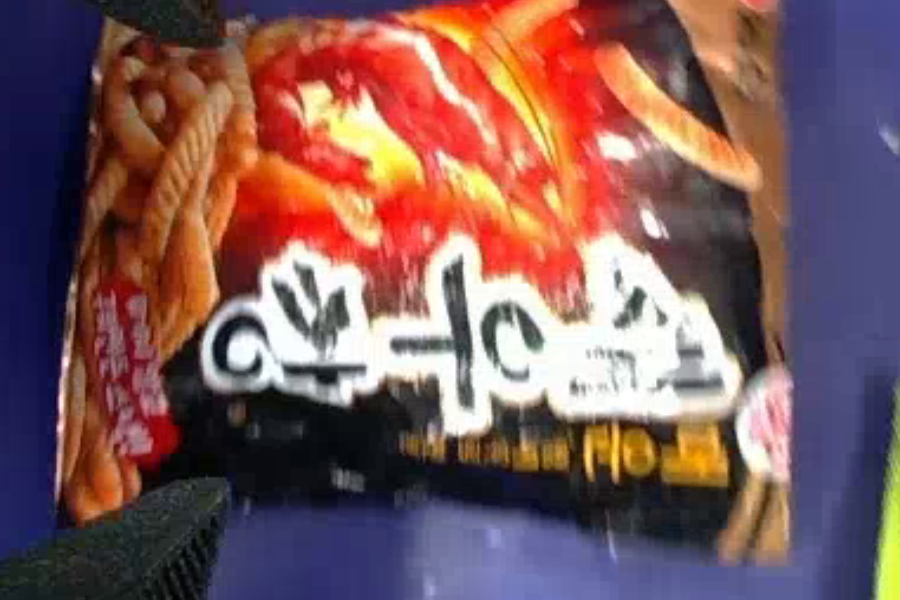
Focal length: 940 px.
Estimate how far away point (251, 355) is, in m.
0.244
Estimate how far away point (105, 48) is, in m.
0.274
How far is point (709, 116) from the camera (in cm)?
24.3
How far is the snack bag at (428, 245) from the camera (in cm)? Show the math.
Physical size ≈ 19.3 cm
Edges: (81, 245), (783, 245)
Size in pixels = 783 − 81 = 702 px
Distance = focal length × physical size / size in pixels = 940 × 19.3 / 702 = 25.8 cm
